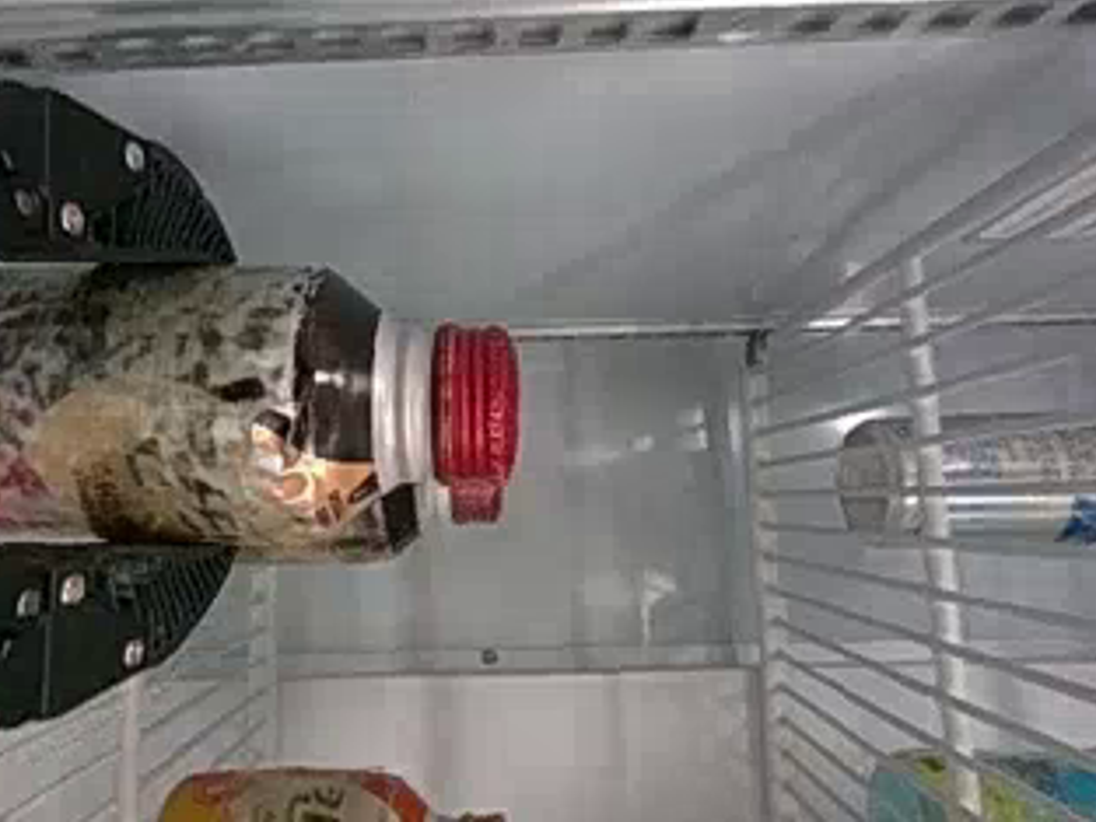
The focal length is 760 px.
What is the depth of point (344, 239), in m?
0.276
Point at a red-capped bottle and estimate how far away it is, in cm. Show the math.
Position in the image: (141, 404)
Endpoints: (206, 267), (206, 540)
Size in pixels = 540 − 267 = 273 px
True size ≈ 5.7 cm
Distance = focal length × true size / size in pixels = 760 × 5.7 / 273 = 15.9 cm
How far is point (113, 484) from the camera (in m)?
0.155
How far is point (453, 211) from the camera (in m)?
0.254
